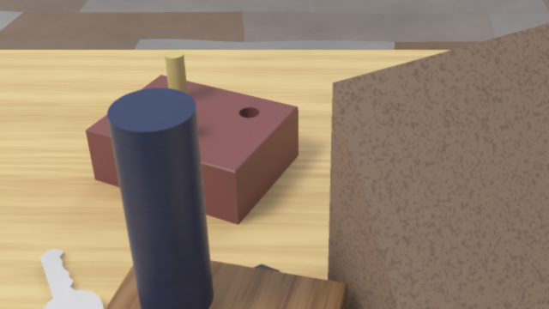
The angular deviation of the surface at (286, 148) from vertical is 0°.
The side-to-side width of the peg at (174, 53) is 0.008 m.
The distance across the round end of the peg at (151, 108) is 0.022 m.
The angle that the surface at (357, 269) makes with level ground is 90°.
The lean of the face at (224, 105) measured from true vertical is 90°.
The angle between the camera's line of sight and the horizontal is 34°.
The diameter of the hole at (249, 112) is 0.009 m.
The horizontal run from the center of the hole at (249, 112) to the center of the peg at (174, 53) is 0.033 m.
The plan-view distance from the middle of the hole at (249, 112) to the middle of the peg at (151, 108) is 0.107 m.
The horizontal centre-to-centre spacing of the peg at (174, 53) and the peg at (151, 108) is 0.118 m.
